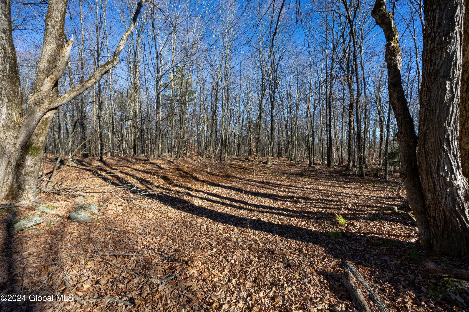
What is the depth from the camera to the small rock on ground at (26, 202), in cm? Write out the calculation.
Opposite edges: (18, 202), (36, 203)
True span across the line of sight ≈ 35.9 cm
Apparent span = √((36 − 18)² + (203 − 202)²) = 18 px
Focal length ≈ 180 px
Distance from the camera = focal length × true span ÷ apparent span = 180 × 35.9 ÷ 18 = 359.0 cm
